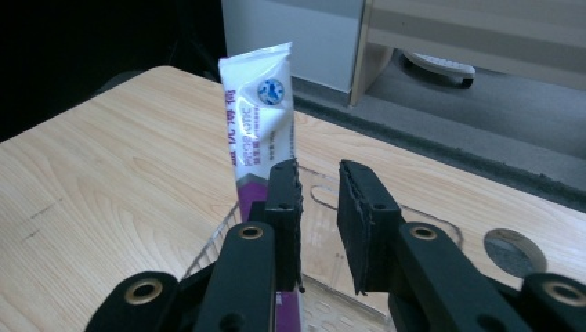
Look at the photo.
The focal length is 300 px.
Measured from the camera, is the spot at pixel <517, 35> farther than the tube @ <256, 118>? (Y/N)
Y.
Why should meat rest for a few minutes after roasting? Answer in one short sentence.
Resting helps the meat keep its juices when it is cut.
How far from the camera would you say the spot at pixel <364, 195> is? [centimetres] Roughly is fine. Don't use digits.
Eight centimetres.
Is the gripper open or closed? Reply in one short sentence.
The gripper is open.
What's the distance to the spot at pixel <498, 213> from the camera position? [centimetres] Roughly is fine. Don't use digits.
Thirty centimetres.
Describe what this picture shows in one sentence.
A black robot gripper reaches over a light wooden table towards a white and purple tube standing in a clear container.
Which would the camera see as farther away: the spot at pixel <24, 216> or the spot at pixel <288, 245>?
The spot at pixel <24, 216>.
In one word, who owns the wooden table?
Unknown
